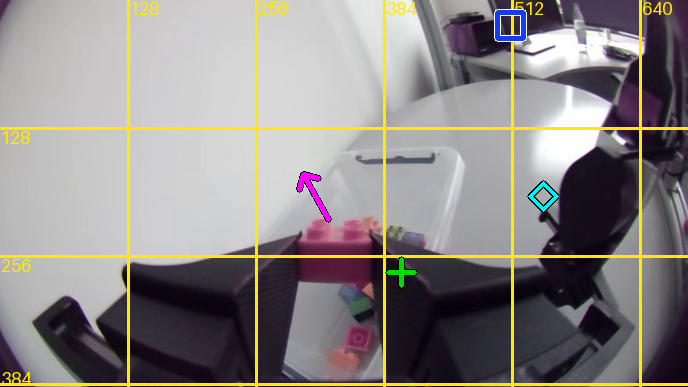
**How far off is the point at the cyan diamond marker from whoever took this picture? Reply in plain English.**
0.320 m.

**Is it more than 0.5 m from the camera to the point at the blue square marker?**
yes

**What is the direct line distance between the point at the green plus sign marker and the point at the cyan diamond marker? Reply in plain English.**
About 0.444 m.

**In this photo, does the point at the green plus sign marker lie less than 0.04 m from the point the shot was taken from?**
no

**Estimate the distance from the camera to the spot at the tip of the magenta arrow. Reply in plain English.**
The spot at the tip of the magenta arrow sits about 0.660 m away.

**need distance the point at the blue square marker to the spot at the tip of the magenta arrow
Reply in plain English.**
Roughly 1.211 m.

